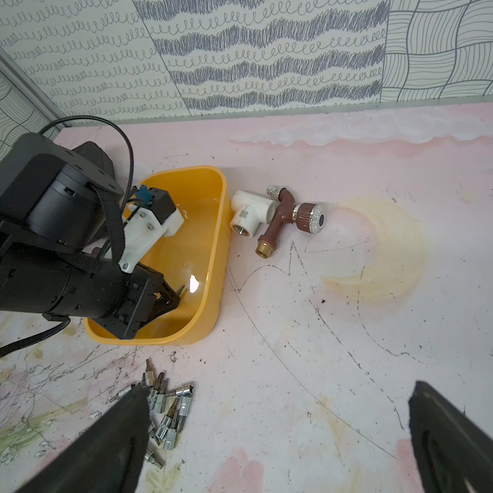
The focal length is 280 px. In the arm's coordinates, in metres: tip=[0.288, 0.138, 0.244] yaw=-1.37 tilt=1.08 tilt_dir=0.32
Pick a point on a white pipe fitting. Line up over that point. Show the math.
White pipe fitting: at (249, 211)
Going straight down, the gripper lands at: (323, 428)
Offset right in the picture ≈ -0.081 m
Offset up in the picture ≈ 0.243 m
Picture right, in the arm's axes = (cos(yaw), sin(yaw)) = (cos(-1.37), sin(-1.37)) = (0.199, -0.980)
Picture up, in the arm's axes = (-sin(yaw), cos(yaw)) = (0.980, 0.199)
Move = offset right * picture right + offset up * picture up = -0.081 * (0.199, -0.980) + 0.243 * (0.980, 0.199) = (0.222, 0.128) m
Goal = tip + move = (0.288, 0.138) + (0.222, 0.128) = (0.510, 0.266) m
Length of the move = sqrt(0.222^2 + 0.128^2) = 0.256 m
Lined up already (within 0.02 m)? 0.256 >= 0.02, so no
